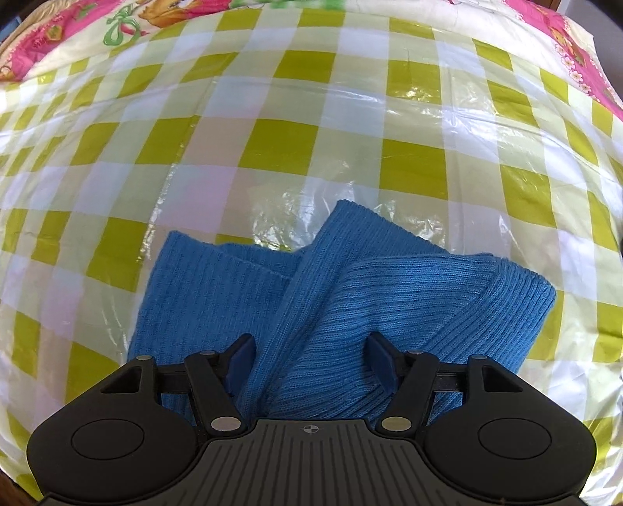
The estimated depth of the spot at pixel x=499, y=130 from the camera is 21 centimeters.
Relative to the camera, the blue ribbed knit sweater at pixel x=217, y=295 sits at a depth of 17 centimeters.
Relative to the camera, the spot at pixel x=477, y=109 sits at a depth of 22 centimeters.
Between the green-and-white checked plastic sheet at pixel x=273, y=116 and the spot at pixel x=391, y=415, the one lying at greater depth is the green-and-white checked plastic sheet at pixel x=273, y=116.
The Euclidean distance from the green-and-white checked plastic sheet at pixel x=273, y=116 to the blue ribbed knit sweater at pixel x=217, y=295 measures 17 centimeters.
Relative to the camera, the spot at pixel x=460, y=292 sits at a depth of 14 centimeters.
